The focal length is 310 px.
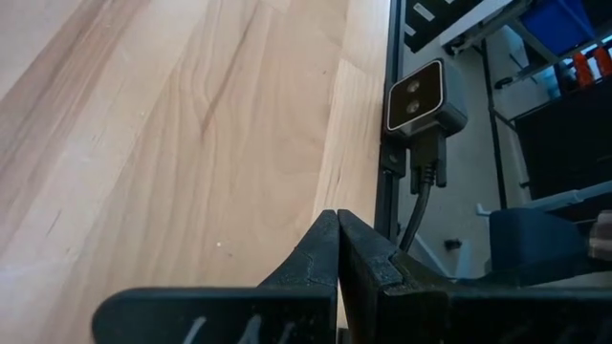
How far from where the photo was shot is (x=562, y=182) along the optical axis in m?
1.790

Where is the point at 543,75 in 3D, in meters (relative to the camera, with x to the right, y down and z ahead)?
(1.995, -0.850, 2.602)

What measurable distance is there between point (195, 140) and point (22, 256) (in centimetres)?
7.6

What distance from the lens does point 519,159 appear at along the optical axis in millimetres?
2089

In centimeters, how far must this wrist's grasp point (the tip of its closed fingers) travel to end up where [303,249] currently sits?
3.7

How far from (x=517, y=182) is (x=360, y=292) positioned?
7.570 feet

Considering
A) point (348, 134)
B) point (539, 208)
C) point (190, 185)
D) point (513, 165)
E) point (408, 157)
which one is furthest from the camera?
point (513, 165)

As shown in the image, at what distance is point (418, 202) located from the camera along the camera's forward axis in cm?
18.8

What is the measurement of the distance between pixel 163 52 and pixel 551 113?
2.522 m

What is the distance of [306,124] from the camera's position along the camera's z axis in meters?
0.191

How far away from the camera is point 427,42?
61.6 centimetres

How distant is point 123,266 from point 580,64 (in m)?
3.149

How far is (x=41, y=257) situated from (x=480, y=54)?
2793 millimetres

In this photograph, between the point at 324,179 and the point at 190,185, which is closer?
the point at 190,185

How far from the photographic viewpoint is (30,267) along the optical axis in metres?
0.104

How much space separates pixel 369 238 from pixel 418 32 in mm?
627

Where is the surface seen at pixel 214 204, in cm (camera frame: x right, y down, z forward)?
(-4.4, 1.4, 14.4)

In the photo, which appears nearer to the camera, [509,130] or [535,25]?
[535,25]

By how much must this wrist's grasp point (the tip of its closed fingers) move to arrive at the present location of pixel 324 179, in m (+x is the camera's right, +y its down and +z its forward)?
(-0.001, -0.017, 0.074)

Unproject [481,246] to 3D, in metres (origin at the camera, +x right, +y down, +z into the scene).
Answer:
(0.866, 0.357, 1.543)

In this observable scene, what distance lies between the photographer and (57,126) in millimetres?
122

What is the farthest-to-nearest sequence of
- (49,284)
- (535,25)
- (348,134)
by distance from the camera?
1. (535,25)
2. (348,134)
3. (49,284)

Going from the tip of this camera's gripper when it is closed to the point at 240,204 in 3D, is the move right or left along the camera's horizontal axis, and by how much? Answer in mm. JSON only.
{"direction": "left", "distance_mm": 43}

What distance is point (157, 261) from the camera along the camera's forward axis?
0.124 m

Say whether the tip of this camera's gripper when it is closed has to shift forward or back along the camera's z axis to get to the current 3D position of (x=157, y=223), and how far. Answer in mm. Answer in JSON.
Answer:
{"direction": "forward", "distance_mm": 19}

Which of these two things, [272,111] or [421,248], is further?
[421,248]

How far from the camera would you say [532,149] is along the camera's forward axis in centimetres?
202.1
